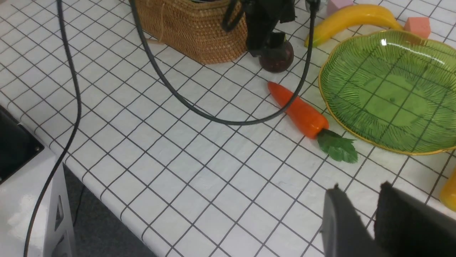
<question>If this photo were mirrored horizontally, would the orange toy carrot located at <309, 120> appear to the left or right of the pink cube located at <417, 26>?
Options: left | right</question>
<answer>right</answer>
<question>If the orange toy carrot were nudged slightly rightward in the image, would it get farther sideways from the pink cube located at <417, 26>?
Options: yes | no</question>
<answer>no</answer>
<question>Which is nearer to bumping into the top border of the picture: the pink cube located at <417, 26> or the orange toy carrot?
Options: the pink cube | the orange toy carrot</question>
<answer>the pink cube</answer>
